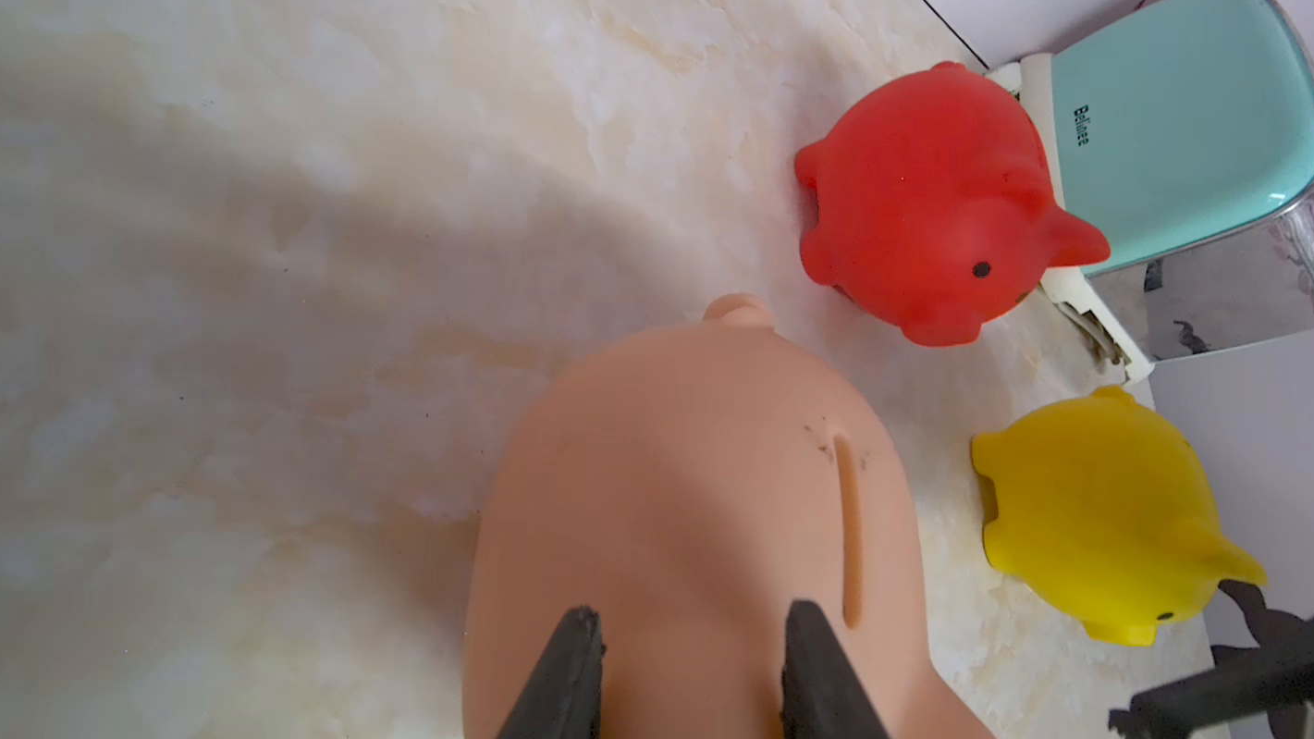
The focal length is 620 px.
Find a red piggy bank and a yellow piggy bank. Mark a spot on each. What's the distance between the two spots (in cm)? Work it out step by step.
Red piggy bank: at (943, 230), depth ≈ 24.9 cm
Yellow piggy bank: at (1103, 515), depth ≈ 30.9 cm
Offset across the image ≈ 16.4 cm
Depth offset = 30.9 - 24.9 = 6.0 cm
Total distance = sqrt(offset across the image^2 + depth offset^2) = sqrt(16.4^2 + 6.0^2) = 17.5 cm
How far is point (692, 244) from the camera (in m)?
0.259
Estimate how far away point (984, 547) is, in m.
0.356
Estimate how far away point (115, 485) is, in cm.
12.8
